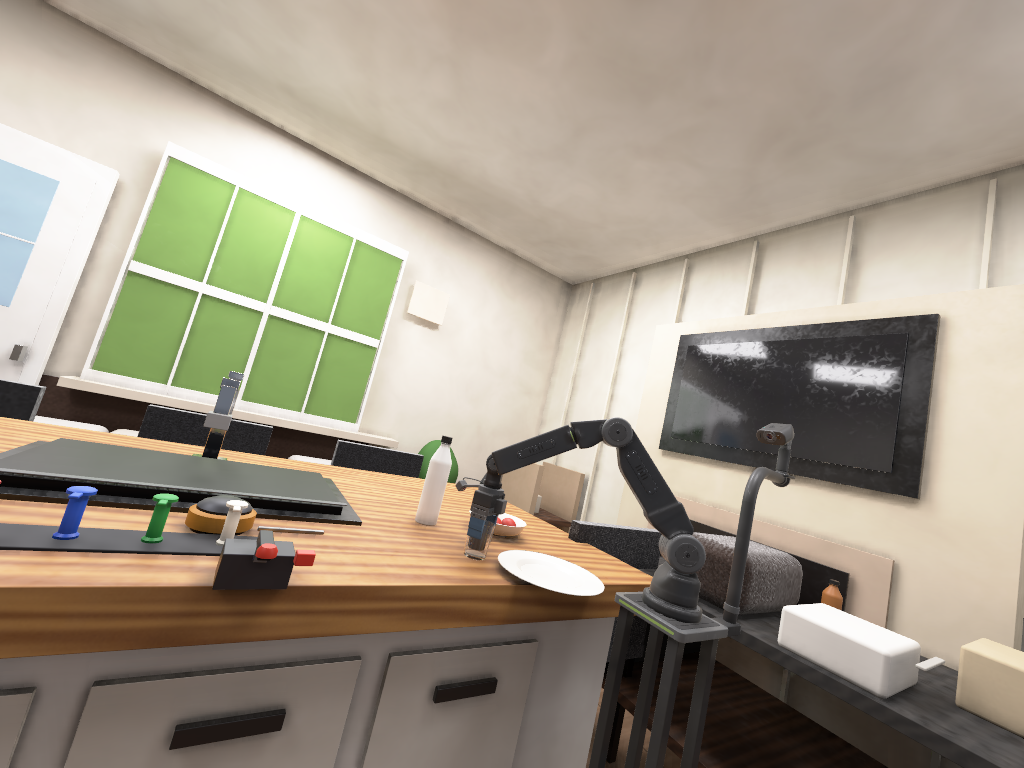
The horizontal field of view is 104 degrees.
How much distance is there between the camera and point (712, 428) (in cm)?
225.4

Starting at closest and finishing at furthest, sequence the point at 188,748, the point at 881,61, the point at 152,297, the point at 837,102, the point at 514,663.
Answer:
the point at 188,748, the point at 514,663, the point at 881,61, the point at 837,102, the point at 152,297

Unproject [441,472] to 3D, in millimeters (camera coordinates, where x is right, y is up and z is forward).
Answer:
(-222, -278, 1266)

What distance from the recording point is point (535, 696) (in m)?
1.068

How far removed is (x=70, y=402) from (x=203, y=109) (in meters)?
1.890

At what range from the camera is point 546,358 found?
398.5 centimetres

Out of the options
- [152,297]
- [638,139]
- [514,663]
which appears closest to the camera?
[514,663]

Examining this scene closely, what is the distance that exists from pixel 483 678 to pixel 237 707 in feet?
1.665

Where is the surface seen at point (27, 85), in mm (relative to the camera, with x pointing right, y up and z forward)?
(-2523, 1555, 2097)

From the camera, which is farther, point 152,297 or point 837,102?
point 152,297

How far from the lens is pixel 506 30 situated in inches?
66.30

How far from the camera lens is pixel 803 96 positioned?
1.660 meters

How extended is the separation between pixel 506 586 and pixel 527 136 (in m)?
2.276

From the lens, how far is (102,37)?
2.241 metres

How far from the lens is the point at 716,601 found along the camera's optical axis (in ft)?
4.610

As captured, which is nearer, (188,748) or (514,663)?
(188,748)

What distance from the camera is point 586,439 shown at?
3.340 feet

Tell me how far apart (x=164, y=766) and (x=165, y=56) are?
3318 mm

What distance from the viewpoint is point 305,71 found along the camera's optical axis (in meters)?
2.168

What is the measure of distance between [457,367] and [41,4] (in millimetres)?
3044

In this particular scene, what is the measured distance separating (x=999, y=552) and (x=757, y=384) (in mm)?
1010

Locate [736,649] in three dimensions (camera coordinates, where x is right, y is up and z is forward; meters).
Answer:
(1.177, -1.391, 2.110)

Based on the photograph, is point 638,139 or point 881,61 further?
point 638,139
